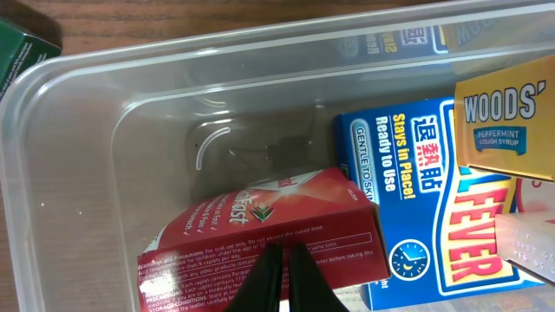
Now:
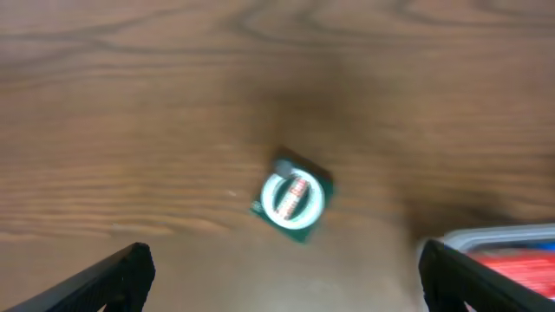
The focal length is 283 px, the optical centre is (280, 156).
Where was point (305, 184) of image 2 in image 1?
out of view
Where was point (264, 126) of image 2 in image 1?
out of view
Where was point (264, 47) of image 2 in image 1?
out of view
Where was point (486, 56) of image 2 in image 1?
out of view
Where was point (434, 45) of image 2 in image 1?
out of view
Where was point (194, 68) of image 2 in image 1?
out of view
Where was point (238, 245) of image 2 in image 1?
out of view
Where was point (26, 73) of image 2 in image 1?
out of view
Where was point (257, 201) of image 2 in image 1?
out of view
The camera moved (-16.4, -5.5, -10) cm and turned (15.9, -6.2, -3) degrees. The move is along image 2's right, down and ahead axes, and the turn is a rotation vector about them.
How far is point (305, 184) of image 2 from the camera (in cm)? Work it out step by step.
Same point in image 1: out of view, so can't triangulate
Estimated depth ≈ 27.1 cm
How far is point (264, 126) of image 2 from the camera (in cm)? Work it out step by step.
Same point in image 1: out of view, so can't triangulate
Estimated depth ≈ 31.6 cm
